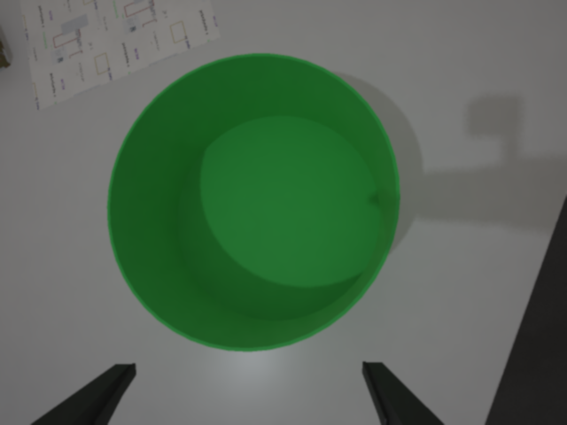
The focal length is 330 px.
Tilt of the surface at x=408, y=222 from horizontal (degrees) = 0
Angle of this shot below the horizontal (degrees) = 77
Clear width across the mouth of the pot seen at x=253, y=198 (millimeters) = 249
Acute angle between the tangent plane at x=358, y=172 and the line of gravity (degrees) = 90
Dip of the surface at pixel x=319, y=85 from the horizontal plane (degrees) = 90
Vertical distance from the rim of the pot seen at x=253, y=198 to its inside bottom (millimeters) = 124
